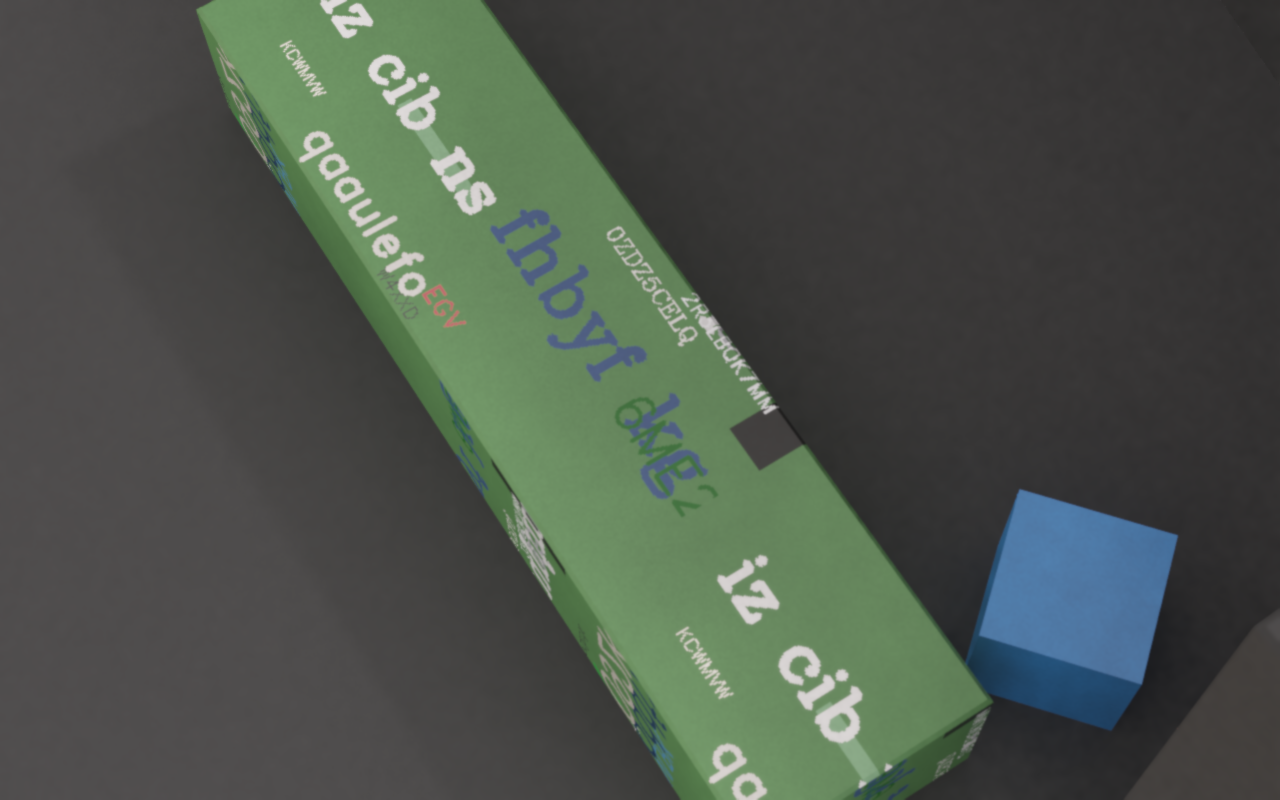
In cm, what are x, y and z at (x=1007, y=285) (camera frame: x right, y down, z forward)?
(7.4, -2.3, 44.7)

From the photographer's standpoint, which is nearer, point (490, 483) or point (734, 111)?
point (490, 483)

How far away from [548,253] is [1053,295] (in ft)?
0.352

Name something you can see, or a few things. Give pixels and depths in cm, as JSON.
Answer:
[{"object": "cube", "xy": [1070, 609], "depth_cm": 38.8}]

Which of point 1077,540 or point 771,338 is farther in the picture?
point 771,338

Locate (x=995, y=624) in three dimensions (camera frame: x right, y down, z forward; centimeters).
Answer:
(6.2, 3.9, 38.7)

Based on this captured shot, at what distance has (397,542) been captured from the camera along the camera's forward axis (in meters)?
0.426

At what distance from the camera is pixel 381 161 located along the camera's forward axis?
0.417 metres

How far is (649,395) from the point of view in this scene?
397 mm

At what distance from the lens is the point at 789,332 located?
1.454ft

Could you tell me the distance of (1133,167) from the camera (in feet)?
1.502

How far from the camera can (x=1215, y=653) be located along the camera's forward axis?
41.4 cm

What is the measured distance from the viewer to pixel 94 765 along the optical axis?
16.07 inches

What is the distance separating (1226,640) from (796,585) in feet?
0.298

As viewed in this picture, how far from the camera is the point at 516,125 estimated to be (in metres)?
0.420

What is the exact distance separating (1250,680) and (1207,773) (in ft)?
0.106

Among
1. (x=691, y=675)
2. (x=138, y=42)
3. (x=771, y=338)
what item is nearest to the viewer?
(x=691, y=675)

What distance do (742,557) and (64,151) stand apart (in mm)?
178
